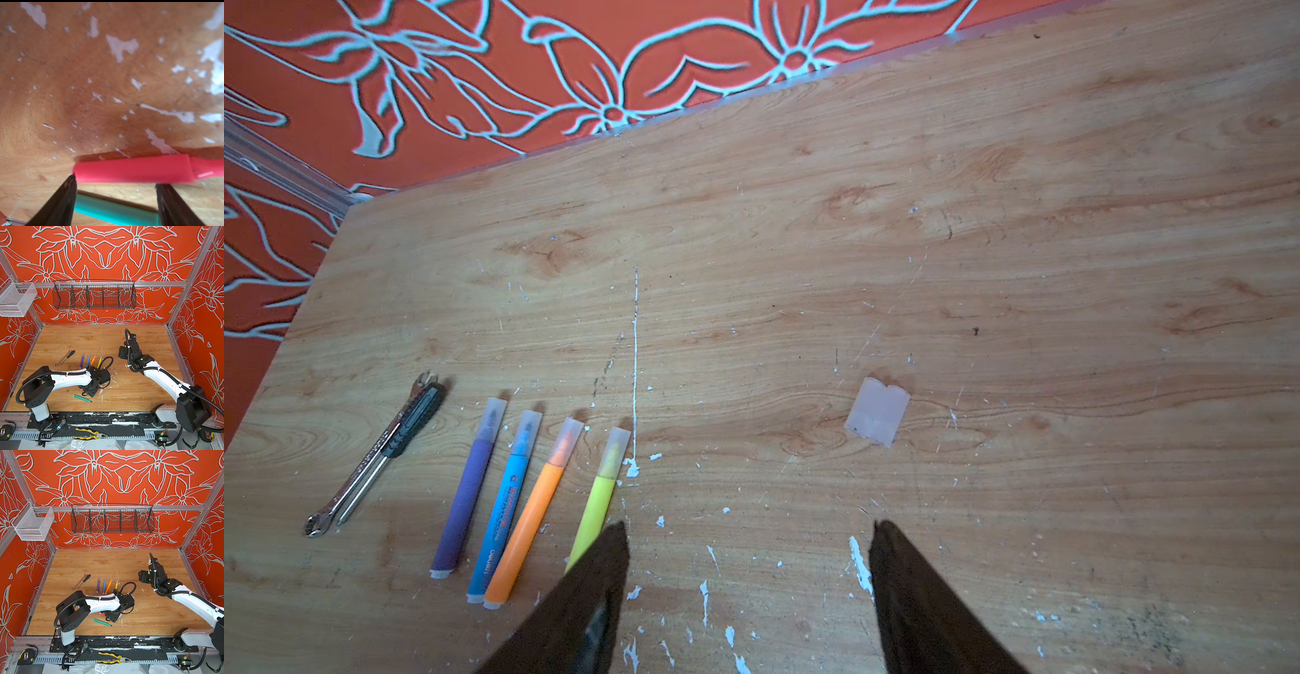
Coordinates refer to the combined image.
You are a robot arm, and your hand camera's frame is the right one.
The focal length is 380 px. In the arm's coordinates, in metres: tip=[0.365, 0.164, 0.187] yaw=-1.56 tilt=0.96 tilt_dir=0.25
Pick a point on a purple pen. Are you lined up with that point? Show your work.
Purple pen: at (466, 496)
Where the gripper would land if lowered straight down: (831, 528)
Gap right in the picture ≈ -0.301 m
Gap up in the picture ≈ 0.024 m
Picture right, in the arm's axes = (cos(yaw), sin(yaw)) = (cos(-1.56), sin(-1.56)) = (0.011, -1.000)
Picture up, in the arm's axes = (-sin(yaw), cos(yaw)) = (1.000, 0.011)
Move = gap right * picture right + gap up * picture up = -0.301 * (0.011, -1.000) + 0.024 * (1.000, 0.011) = (0.021, 0.301) m
Target = tip + move = (0.365, 0.164) + (0.021, 0.301) = (0.386, 0.465) m
Length of the move = sqrt(0.021^2 + 0.301^2) = 0.302 m
Lined up (within 0.02 m)? 0.302 >= 0.02, so no
